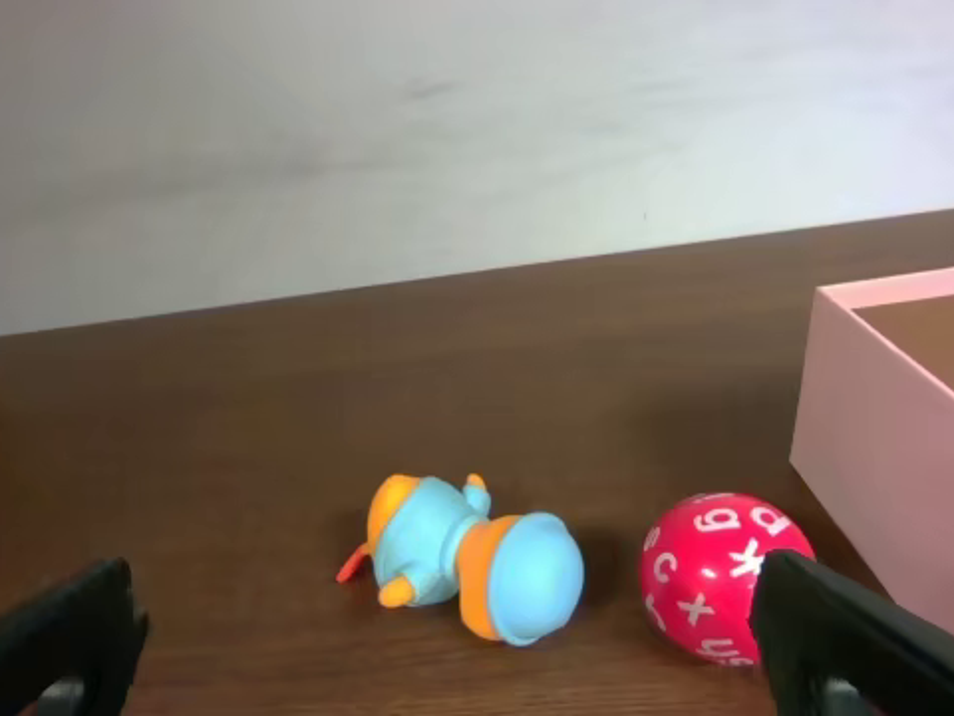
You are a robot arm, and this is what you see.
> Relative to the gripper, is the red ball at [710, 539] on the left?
Nope
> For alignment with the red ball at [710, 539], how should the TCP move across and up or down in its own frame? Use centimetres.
Right: 9.5 centimetres / down: 9.3 centimetres
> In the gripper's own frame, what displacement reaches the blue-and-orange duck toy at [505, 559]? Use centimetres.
Right: 2.1 centimetres / down: 11.0 centimetres / forward: 12.3 centimetres
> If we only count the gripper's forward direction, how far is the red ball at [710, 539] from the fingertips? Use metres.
Approximately 0.114 metres
